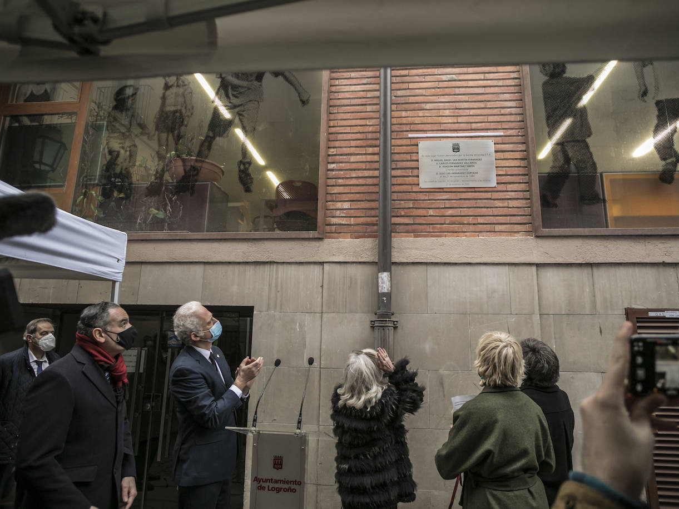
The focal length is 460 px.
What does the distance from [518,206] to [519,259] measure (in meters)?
0.67

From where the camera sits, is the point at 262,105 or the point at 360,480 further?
the point at 262,105

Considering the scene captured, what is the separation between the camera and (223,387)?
141 inches

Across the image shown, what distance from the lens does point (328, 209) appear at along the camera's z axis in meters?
5.89

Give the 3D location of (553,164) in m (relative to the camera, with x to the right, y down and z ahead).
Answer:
(2.73, -1.15, 5.76)

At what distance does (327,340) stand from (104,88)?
5.07 metres

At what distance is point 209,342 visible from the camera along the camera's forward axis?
368 cm

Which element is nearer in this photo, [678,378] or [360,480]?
[678,378]

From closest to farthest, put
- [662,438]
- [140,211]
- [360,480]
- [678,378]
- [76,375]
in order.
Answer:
[678,378] < [76,375] < [360,480] < [662,438] < [140,211]

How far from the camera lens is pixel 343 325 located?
549 cm

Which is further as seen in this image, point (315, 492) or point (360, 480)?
point (315, 492)

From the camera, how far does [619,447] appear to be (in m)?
0.91

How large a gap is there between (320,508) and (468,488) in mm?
2829

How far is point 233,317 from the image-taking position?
5981 millimetres

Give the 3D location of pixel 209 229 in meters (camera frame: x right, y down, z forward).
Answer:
(-1.73, -0.34, 6.17)

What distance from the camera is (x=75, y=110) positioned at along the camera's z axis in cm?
702

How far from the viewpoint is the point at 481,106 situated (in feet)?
19.3

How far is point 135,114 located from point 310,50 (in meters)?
6.28

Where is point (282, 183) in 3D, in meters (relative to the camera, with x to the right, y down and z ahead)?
(-0.76, -0.96, 6.24)

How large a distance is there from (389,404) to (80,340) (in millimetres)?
2197

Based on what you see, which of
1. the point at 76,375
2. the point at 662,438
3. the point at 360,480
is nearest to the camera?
the point at 76,375

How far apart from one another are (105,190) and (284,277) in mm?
3080

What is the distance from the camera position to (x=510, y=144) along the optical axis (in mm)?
5775
